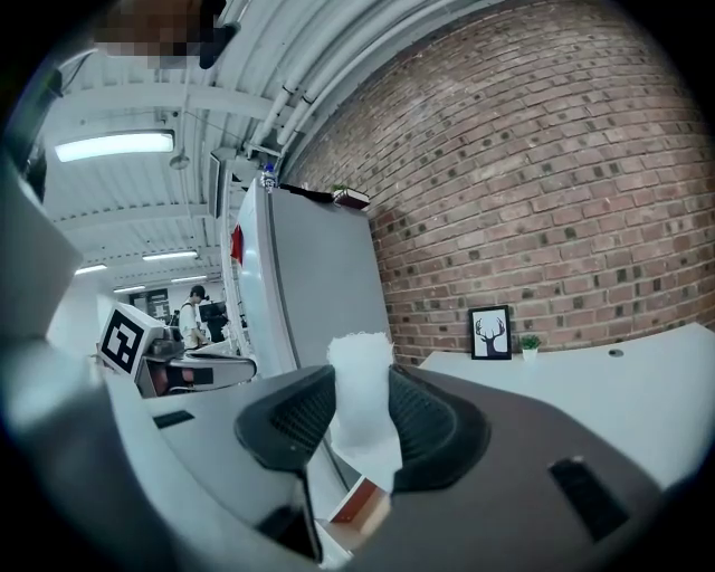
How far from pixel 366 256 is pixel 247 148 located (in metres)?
1.800

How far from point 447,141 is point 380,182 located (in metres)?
0.392

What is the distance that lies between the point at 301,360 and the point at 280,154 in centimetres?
179.4

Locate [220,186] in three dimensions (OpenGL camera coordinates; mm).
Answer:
(-1650, 1171, -1502)

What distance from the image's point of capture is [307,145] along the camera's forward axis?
130.2cm

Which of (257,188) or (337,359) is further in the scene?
(257,188)

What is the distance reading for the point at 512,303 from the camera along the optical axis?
502 millimetres

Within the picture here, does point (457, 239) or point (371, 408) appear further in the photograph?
point (457, 239)

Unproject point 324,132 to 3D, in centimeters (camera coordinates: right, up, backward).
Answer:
(-29.7, 126.6, -111.4)

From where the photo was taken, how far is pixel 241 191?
0.895 m

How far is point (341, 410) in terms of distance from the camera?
0.327 feet

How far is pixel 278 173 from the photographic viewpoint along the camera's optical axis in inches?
63.11

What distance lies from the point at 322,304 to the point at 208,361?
1.434 ft

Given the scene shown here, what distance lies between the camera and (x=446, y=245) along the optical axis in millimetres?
655

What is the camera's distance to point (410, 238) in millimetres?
766

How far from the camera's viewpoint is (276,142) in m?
1.226

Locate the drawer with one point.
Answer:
[360, 505]

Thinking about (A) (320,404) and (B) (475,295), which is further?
(B) (475,295)
